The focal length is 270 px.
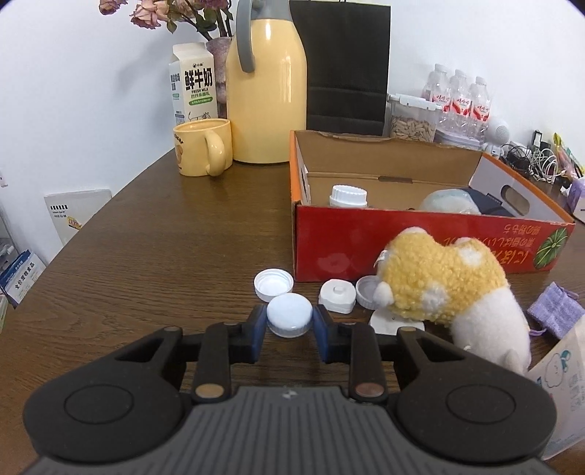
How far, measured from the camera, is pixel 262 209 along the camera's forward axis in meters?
0.319

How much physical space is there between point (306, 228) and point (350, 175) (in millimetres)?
243

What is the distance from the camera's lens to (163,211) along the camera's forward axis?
319mm

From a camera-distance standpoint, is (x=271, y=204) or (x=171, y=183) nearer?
(x=271, y=204)

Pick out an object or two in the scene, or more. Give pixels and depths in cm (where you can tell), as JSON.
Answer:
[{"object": "yellow-and-white plush toy", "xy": [450, 292], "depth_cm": 14.6}, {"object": "white bottle cap", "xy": [290, 314], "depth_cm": 13.8}, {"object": "white stopper", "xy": [337, 294], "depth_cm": 19.6}, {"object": "red cardboard box", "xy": [347, 240], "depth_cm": 19.1}, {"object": "white packet", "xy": [559, 387]}, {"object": "upturned cap", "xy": [274, 284], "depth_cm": 20.5}]

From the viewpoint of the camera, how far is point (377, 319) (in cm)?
17.6

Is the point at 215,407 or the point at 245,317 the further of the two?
the point at 245,317

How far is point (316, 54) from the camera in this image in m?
0.451

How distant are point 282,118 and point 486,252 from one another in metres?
0.356

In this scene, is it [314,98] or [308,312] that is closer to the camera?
[308,312]

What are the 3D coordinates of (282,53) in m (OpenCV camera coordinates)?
(-0.013, -0.292, 0.344)

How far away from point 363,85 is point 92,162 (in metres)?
0.844

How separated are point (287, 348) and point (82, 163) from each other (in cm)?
95.9

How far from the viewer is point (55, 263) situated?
0.231 meters

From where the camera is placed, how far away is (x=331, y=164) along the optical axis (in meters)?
0.387

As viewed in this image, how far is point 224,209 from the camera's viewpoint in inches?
12.57

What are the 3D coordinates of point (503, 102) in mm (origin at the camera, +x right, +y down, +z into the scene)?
(609, -406, 520)

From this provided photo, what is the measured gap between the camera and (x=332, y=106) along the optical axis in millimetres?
507
